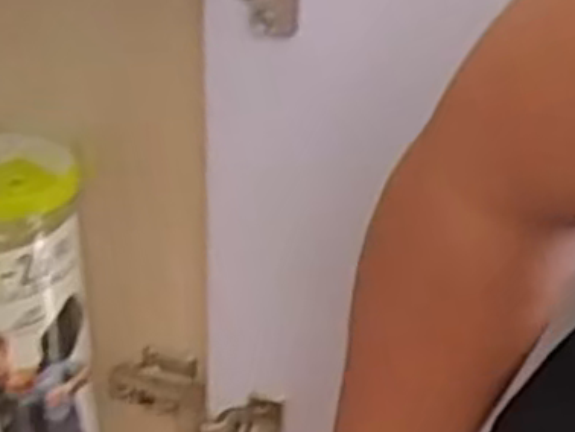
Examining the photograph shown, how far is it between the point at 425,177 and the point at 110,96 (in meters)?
0.218

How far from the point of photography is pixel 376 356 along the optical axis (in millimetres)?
380

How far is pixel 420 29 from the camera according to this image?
0.455 metres

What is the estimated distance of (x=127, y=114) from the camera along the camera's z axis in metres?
0.516

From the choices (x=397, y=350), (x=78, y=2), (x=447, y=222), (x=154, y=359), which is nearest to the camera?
(x=447, y=222)

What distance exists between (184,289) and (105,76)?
140 mm

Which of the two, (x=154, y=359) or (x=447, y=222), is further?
(x=154, y=359)

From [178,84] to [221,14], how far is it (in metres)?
0.085

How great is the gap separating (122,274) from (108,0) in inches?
6.50

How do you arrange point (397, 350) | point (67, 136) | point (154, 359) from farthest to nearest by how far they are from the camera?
point (154, 359) → point (67, 136) → point (397, 350)

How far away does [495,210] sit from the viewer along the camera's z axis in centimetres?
32.2

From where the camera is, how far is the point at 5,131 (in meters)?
0.516

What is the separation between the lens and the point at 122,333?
1.898 feet

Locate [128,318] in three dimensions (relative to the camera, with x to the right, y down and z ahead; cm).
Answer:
(-9.0, 5.9, 57.8)

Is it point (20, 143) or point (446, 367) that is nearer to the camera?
point (446, 367)

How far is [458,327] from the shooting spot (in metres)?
0.358

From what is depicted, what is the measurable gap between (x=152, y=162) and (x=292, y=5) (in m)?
0.145

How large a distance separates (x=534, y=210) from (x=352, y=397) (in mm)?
123

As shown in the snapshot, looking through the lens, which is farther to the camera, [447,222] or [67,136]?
[67,136]

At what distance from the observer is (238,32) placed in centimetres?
43.4

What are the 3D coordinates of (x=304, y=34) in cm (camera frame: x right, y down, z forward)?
(0.8, -8.0, 44.1)

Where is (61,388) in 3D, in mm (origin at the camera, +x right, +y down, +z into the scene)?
(-115, 88, 521)

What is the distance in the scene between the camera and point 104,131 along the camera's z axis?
1.705 feet
